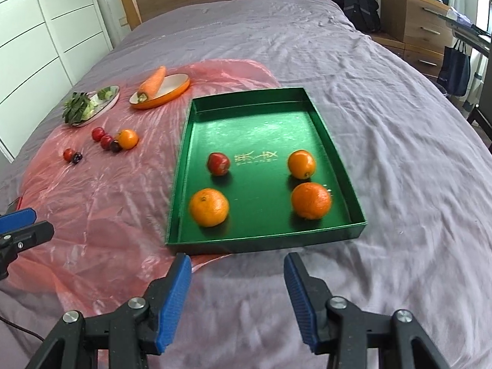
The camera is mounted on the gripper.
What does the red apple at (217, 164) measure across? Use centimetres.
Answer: 3 centimetres.
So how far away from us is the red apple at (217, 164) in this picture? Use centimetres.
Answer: 31 centimetres.
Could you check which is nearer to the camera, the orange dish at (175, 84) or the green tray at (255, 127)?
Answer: The green tray.
